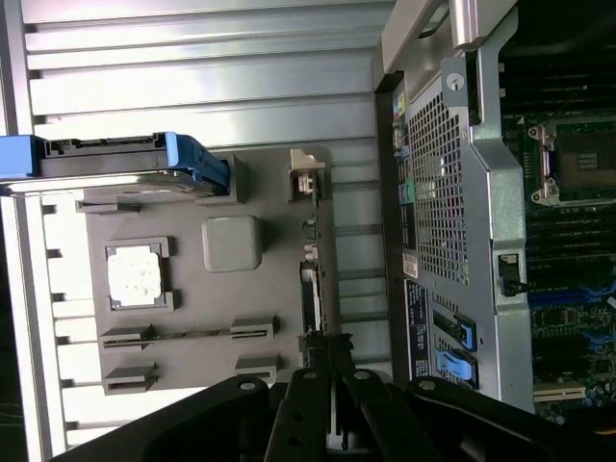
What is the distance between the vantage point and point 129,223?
13.01 inches

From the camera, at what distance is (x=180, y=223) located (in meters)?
0.331

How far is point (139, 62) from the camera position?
13.15 inches

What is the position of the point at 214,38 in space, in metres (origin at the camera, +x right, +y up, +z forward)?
(-0.082, 0.174, 0.333)

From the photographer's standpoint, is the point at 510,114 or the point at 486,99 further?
the point at 510,114

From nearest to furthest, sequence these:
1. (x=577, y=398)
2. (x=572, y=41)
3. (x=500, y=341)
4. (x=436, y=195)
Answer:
1. (x=500, y=341)
2. (x=436, y=195)
3. (x=572, y=41)
4. (x=577, y=398)

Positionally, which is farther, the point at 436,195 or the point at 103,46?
the point at 103,46

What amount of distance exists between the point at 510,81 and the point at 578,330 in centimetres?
22.6

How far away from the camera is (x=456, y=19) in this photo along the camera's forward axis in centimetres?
18.3

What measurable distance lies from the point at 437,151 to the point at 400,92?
0.088 meters

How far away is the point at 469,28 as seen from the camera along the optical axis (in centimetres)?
17.8

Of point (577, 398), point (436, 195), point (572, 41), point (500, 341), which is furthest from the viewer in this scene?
point (577, 398)

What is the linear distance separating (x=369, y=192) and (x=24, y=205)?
0.310 meters

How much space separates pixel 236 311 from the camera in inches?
13.19

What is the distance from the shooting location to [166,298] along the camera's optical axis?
322 millimetres

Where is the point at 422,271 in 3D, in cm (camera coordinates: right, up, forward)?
(8.5, -2.7, 28.1)

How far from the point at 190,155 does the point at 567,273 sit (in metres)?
0.328

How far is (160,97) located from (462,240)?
0.280 meters

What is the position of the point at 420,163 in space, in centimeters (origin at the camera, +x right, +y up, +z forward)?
(8.0, 5.2, 26.9)

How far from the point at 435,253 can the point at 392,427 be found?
18.7 centimetres

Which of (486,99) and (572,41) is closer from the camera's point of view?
(486,99)

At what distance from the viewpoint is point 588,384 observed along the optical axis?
33.3 centimetres

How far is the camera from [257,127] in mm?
336
